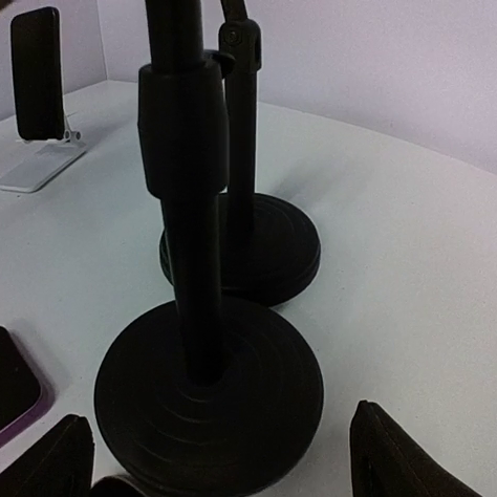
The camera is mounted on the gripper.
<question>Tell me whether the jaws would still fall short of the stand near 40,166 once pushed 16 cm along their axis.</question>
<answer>Yes.</answer>
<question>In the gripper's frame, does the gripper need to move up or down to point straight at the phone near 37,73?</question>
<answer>Up.</answer>
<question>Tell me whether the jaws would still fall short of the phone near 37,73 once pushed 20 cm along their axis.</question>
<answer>Yes.</answer>
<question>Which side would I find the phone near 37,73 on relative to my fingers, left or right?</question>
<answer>Left.</answer>
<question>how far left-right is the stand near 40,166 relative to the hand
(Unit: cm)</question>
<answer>19.7 cm left.</answer>
